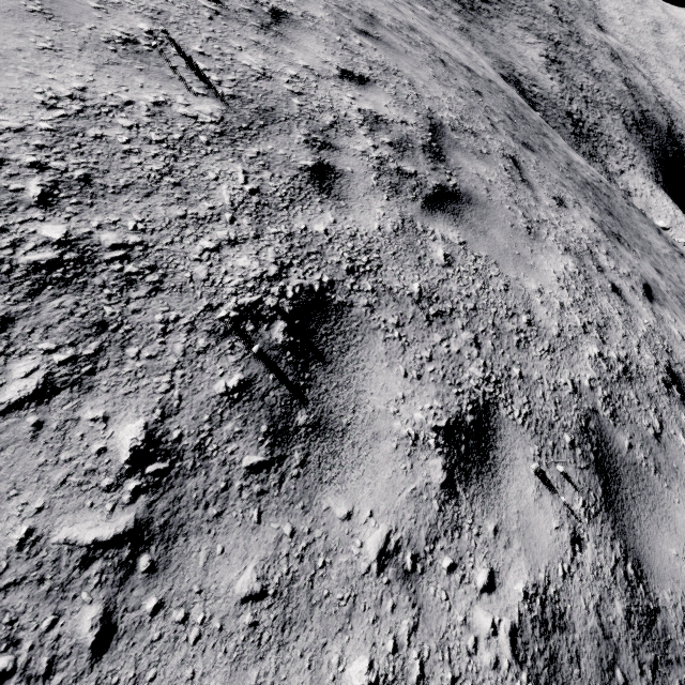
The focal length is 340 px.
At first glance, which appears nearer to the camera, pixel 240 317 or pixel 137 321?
pixel 137 321

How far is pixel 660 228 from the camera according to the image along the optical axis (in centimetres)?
1703

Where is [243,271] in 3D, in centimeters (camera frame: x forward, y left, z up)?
(166, 48, 35)

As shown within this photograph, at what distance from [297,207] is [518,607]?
2309 mm

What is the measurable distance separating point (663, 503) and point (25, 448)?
3479 mm

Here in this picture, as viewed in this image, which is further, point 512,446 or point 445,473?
point 512,446

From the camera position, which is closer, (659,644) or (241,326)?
(241,326)

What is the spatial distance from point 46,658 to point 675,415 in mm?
4432

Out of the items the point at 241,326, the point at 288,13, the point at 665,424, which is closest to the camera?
the point at 241,326

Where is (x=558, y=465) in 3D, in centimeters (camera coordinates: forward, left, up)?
(204, -128, -73)

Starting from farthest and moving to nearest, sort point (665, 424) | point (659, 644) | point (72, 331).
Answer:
point (665, 424) > point (659, 644) > point (72, 331)

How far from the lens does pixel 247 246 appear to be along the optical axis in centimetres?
175

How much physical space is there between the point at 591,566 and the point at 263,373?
193 centimetres

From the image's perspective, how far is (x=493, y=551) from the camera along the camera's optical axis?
5.06 ft

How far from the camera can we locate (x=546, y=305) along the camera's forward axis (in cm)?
305

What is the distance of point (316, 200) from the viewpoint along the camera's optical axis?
2240mm

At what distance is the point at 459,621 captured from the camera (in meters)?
1.32

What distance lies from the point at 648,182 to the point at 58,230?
73301 millimetres

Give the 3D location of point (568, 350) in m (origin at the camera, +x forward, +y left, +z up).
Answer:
(2.82, -1.86, -0.07)

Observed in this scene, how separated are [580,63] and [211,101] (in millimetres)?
93301

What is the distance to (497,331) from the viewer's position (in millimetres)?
2463

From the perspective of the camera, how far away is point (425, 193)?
3117 mm

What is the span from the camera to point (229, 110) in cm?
232
